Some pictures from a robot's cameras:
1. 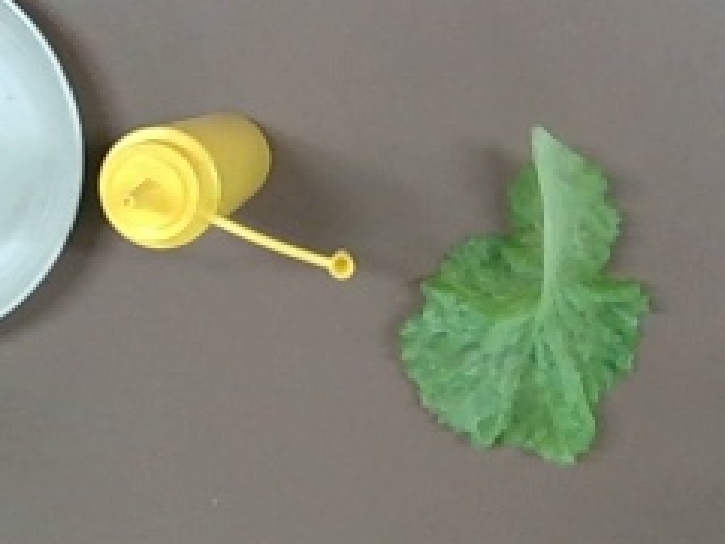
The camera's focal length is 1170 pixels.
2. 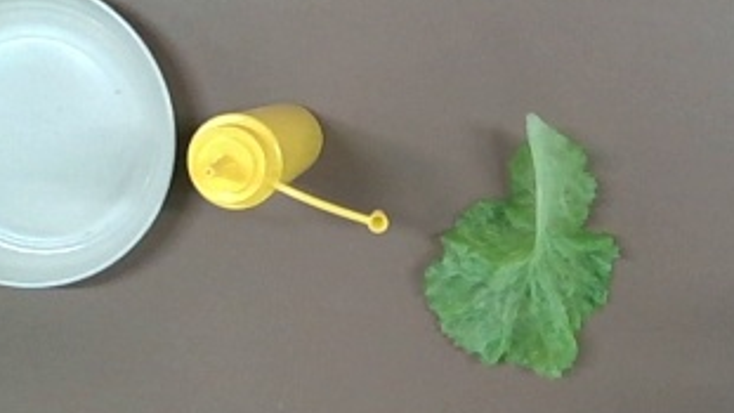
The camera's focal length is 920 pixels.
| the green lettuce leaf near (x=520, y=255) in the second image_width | 10.9cm |
